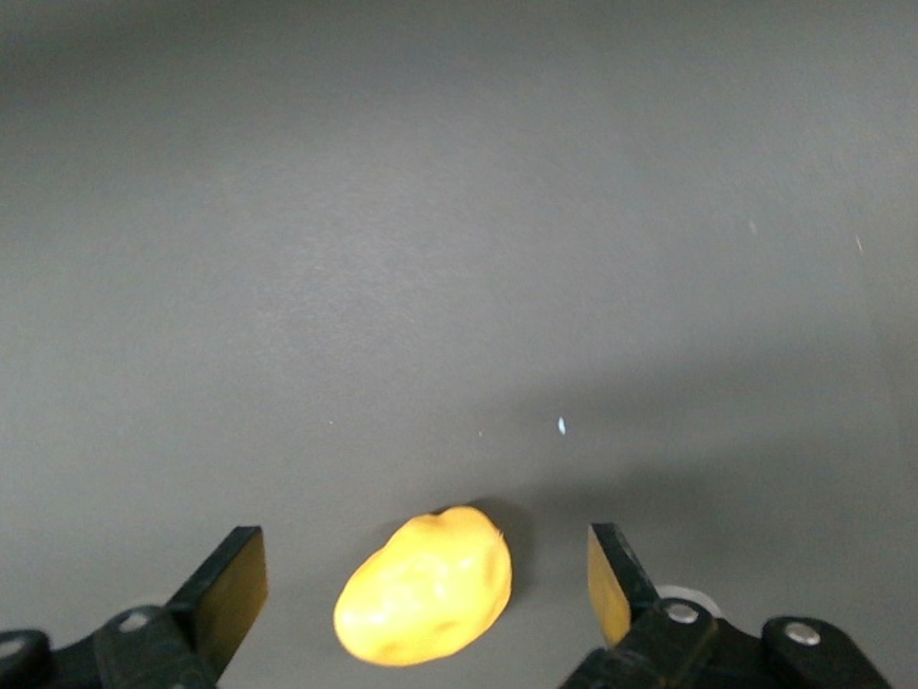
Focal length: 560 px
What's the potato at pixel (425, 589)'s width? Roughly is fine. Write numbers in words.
six centimetres
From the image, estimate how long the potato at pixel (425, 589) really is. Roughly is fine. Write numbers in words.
nine centimetres
